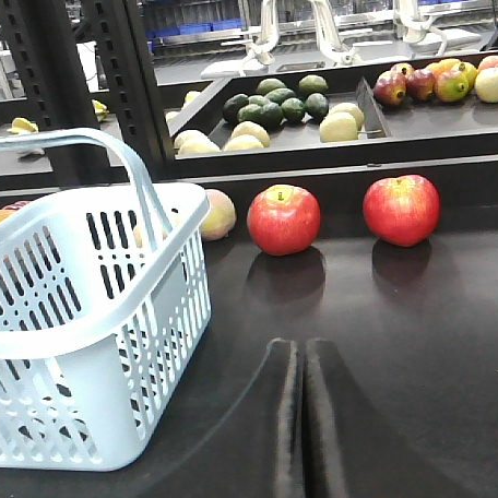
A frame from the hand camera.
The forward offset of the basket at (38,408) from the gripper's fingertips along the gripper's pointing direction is 23 centimetres.
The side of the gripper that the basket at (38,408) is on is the left.
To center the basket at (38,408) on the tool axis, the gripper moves 18 centimetres to the left and 18 centimetres down.
